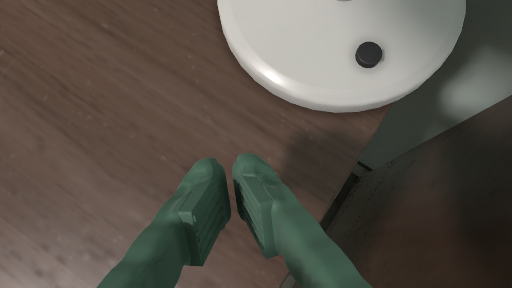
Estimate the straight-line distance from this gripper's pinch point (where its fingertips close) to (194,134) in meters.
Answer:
0.080

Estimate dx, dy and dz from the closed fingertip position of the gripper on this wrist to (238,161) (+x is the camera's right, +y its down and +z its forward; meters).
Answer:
(0.004, -0.012, -0.015)

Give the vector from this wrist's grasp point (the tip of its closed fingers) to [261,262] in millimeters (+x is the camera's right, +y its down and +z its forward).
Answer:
(15, 53, 50)

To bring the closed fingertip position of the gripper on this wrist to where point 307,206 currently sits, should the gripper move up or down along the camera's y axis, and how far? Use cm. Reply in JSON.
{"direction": "down", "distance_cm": 2.0}

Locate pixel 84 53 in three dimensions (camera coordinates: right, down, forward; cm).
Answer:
(-12.1, -6.4, 26.0)

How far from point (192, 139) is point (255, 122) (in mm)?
43

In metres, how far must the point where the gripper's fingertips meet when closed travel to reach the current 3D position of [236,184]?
0.013

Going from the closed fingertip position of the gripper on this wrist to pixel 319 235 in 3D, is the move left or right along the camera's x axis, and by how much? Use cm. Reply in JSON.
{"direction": "right", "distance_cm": 3.2}

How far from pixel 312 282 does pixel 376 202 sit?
570mm

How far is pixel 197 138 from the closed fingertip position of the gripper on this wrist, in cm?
7.8

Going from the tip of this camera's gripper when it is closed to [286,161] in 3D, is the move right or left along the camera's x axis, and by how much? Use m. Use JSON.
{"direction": "right", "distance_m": 0.031}

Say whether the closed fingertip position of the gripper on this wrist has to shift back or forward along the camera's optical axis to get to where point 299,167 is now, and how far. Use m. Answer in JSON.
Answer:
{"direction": "forward", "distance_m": 0.063}

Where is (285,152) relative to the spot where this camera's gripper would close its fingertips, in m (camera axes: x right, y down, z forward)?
(0.031, -0.014, 0.065)

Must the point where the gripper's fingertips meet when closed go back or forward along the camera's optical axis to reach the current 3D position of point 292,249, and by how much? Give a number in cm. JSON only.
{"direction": "back", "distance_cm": 5.6}

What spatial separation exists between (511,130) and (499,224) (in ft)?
0.369

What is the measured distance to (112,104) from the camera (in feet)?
0.824

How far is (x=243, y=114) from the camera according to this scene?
247 mm

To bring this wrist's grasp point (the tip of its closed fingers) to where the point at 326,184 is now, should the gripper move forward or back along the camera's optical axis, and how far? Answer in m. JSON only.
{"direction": "forward", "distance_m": 0.060}

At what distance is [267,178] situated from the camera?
0.154m

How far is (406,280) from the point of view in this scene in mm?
346
